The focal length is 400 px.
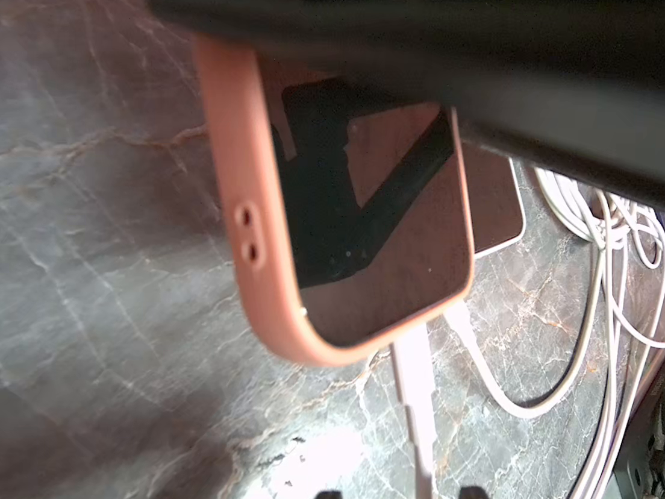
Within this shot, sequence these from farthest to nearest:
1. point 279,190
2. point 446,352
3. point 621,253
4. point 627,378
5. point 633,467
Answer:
1. point 621,253
2. point 627,378
3. point 633,467
4. point 446,352
5. point 279,190

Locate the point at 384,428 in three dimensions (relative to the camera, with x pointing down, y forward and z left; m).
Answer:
(0.066, 0.154, -0.021)

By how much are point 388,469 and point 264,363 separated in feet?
0.210

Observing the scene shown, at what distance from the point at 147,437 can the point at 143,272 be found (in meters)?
0.042

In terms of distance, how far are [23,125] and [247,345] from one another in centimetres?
7.7

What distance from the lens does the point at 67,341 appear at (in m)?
0.112

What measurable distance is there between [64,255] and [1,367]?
27mm

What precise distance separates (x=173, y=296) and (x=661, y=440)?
1.103 feet

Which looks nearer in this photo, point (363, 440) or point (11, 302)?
point (11, 302)

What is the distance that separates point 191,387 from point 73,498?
0.034 meters

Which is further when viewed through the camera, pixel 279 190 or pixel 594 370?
pixel 594 370

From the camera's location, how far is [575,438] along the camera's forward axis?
0.220m

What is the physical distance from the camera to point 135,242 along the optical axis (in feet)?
0.408

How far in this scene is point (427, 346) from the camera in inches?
3.37

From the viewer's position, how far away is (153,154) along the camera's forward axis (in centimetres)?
13.1

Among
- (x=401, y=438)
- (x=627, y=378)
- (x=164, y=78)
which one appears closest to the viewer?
(x=164, y=78)

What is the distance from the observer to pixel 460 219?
0.103 metres

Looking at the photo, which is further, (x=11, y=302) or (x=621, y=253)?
(x=621, y=253)

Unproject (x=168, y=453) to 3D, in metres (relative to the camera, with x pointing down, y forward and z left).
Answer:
(0.053, 0.117, 0.044)

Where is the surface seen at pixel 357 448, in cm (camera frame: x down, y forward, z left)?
(6.9, 14.6, -1.0)

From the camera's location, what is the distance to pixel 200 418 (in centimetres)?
12.3

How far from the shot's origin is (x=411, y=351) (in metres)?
0.082

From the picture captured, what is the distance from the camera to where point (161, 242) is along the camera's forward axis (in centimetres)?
12.7
